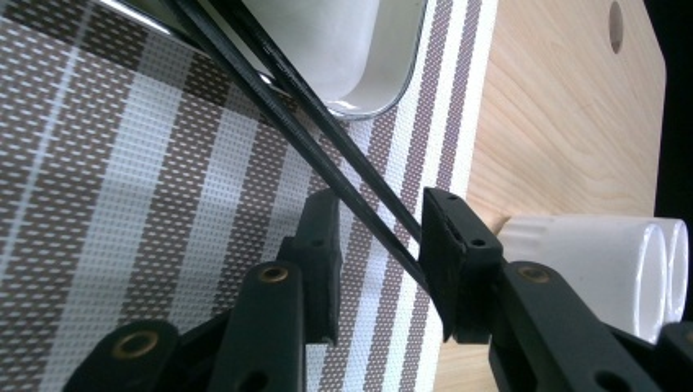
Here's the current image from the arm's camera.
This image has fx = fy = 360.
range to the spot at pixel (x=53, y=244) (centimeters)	7.8
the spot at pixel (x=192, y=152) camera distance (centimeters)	9.6
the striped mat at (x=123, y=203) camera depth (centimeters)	8.6
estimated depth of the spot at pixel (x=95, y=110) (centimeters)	8.2
